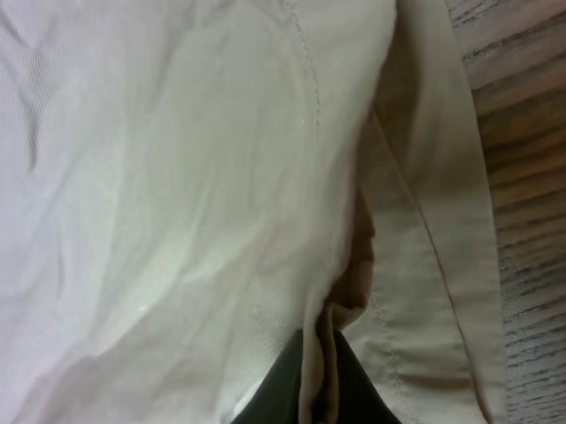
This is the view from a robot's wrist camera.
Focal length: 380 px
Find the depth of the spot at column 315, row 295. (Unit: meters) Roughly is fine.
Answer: 0.14 meters
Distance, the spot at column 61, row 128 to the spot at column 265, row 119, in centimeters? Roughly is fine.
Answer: 10 centimeters
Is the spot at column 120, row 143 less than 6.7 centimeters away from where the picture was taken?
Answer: no
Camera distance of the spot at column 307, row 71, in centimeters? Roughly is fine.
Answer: 12 centimeters
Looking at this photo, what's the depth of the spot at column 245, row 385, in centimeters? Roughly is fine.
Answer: 16 centimeters
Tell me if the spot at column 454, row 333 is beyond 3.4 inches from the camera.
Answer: yes
